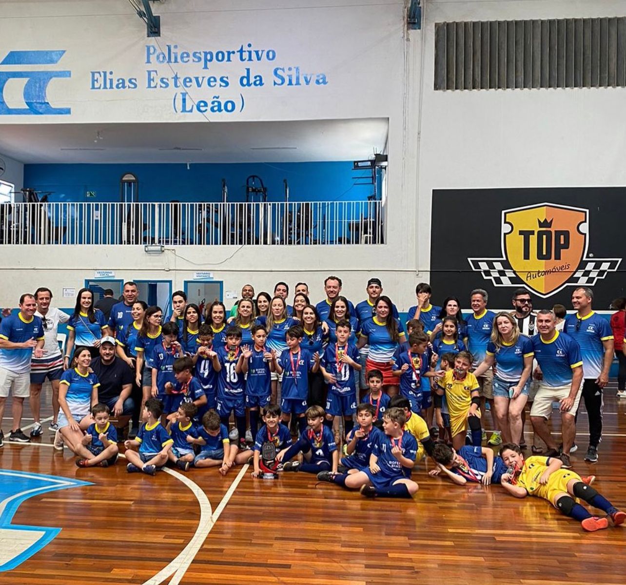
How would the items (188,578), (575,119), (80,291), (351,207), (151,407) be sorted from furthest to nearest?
(351,207) > (575,119) > (80,291) > (151,407) > (188,578)

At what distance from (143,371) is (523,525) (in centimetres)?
456

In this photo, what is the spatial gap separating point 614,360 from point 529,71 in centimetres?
617

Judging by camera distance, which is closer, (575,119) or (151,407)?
(151,407)

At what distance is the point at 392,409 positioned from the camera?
537 centimetres

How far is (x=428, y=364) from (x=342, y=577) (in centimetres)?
345

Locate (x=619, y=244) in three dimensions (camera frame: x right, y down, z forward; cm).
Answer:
(610, -95, 1172)

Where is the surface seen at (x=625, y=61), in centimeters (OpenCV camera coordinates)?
(619, -459, 1169)

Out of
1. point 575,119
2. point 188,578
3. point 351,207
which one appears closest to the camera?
point 188,578

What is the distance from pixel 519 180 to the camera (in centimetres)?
1182

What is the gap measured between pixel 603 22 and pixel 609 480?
9.91m

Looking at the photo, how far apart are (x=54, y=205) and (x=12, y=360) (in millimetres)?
9820

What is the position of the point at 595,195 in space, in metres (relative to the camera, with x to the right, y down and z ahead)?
(5.62, -1.93, 11.72)

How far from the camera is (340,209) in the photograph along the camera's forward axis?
14977 millimetres

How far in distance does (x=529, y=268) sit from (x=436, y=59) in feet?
15.2

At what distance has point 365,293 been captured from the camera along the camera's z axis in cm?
1239

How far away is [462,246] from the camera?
1205 cm

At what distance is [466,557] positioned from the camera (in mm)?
3969

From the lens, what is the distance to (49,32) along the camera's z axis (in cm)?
1245

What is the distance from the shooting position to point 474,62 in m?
11.9

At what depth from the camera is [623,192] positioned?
11.7m

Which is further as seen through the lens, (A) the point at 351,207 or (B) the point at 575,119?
(A) the point at 351,207

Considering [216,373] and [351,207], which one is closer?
[216,373]
